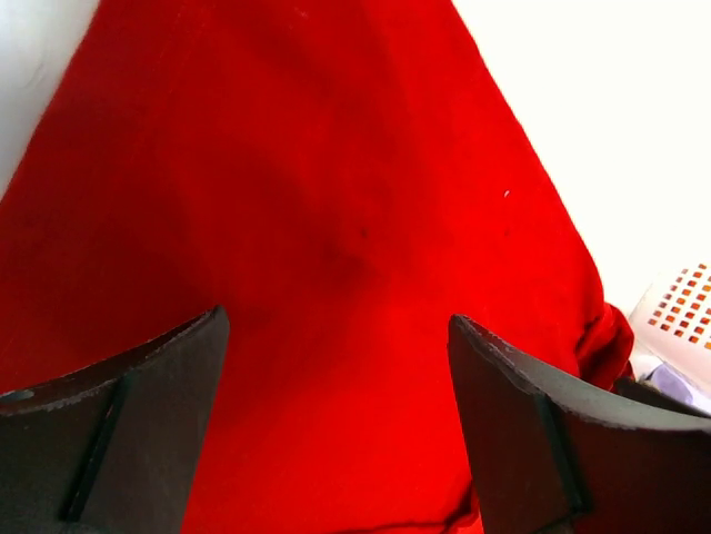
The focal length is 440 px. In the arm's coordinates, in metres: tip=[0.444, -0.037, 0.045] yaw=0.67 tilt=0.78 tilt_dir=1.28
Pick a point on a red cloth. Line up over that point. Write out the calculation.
Red cloth: pixel (319, 167)
Going straight down, the gripper lands at: (293, 289)
Gap right in the picture ≈ 0.013 m
Gap up in the picture ≈ 0.046 m
Picture right, in the arm's axes = (cos(yaw), sin(yaw)) = (cos(0.67), sin(0.67)) = (0.784, 0.621)
Picture up, in the arm's axes = (-sin(yaw), cos(yaw)) = (-0.621, 0.784)
Move = gap right × picture right + gap up × picture up = 0.013 × (0.784, 0.621) + 0.046 × (-0.621, 0.784) = (-0.018, 0.044) m
New position = tip + move = (0.444, -0.037) + (-0.018, 0.044) = (0.426, 0.007) m
Distance to move = √((-0.018)² + 0.044²) = 0.048 m
Lined up before moving (within 0.02 m)? 0.048 ≥ 0.02, so no
